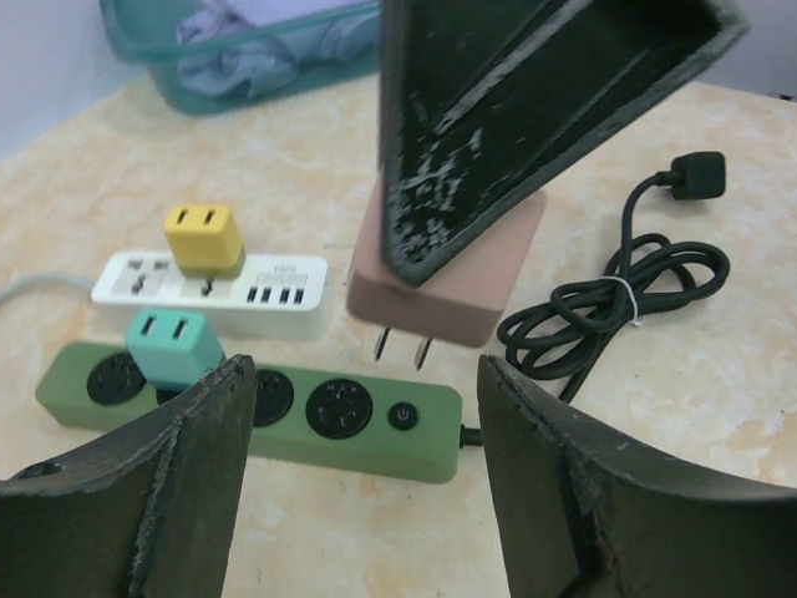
Someone meant to say 'the left one' of the green power strip and the teal plug at x=174, y=348, as the camera sees them, but said 'the right one' by mistake. Which did they intend, the teal plug at x=174, y=348 or the green power strip? the teal plug
If a push sent the green power strip sliding toward the yellow plug at x=203, y=237, which direction would it head from the camera's viewpoint, right or left? left
